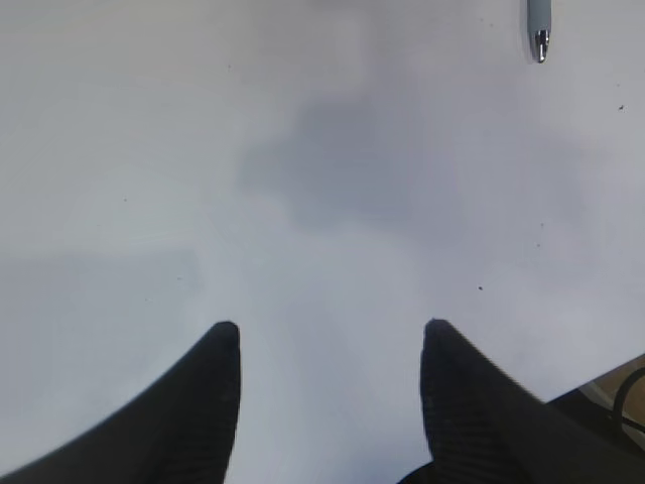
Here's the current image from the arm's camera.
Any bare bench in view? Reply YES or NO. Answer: YES.
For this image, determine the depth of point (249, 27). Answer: About 0.246 meters.
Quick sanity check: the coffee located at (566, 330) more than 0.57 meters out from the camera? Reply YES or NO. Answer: Not in view.
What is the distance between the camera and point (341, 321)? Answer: About 0.239 meters.
